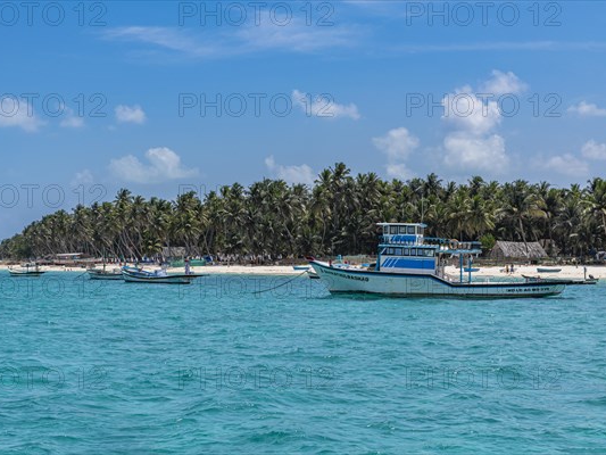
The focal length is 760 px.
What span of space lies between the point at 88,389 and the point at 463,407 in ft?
38.3

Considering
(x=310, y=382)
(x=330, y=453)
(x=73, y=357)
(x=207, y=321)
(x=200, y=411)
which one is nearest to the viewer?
(x=330, y=453)

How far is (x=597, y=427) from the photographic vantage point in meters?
18.9

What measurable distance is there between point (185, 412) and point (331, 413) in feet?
13.1

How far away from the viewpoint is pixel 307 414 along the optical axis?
20333 millimetres

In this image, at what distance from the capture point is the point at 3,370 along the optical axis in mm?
28511

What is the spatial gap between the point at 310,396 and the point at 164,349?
43.0 ft

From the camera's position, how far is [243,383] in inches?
978

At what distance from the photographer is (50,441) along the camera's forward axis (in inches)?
703

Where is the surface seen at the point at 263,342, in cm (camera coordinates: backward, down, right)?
(-3622, 553, -191)

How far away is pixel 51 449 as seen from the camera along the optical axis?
678 inches

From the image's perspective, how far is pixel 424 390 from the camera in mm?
23537

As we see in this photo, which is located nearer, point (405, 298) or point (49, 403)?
point (49, 403)

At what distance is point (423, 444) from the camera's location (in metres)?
17.6

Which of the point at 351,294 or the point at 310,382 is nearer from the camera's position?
the point at 310,382

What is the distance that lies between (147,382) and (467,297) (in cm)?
4257

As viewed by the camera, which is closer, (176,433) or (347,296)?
(176,433)

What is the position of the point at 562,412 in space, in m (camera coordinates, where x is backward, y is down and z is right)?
(-20.47, 4.97, 6.97)

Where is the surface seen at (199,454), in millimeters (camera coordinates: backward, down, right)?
(-16931, 5089, -2321)

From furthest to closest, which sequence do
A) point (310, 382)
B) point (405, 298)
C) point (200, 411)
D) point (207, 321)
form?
point (405, 298), point (207, 321), point (310, 382), point (200, 411)

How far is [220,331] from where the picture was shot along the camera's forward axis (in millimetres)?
41708

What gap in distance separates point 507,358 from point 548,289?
3718 centimetres

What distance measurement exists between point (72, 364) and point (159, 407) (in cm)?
982
